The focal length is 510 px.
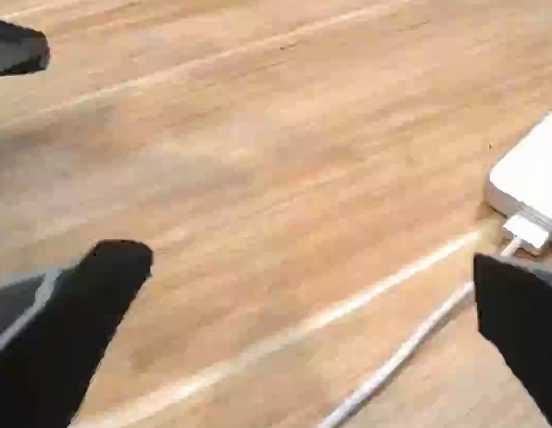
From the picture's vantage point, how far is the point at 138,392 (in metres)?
0.180

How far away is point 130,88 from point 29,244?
0.400ft

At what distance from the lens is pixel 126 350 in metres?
0.191

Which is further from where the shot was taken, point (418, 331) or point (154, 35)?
point (154, 35)

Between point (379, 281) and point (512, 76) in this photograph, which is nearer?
point (379, 281)

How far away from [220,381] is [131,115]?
0.168 m

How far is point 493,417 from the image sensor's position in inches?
6.43

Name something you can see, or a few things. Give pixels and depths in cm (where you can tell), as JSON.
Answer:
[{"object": "cord", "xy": [332, 425]}, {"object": "flat connector", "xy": [529, 237], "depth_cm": 19.6}]

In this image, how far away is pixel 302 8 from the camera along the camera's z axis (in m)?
0.368

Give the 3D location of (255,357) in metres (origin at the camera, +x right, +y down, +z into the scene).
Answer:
(-0.007, 0.051, 0.186)

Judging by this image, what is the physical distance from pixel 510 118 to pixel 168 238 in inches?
7.38

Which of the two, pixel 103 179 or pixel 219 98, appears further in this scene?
pixel 219 98

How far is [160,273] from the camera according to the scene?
212 millimetres

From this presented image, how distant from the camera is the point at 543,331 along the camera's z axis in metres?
0.089

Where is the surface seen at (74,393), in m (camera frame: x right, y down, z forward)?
(-0.035, 0.031, 0.090)

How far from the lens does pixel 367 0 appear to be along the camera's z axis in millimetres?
372

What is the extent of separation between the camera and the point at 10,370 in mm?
73

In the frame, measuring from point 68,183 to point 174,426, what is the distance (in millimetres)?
136
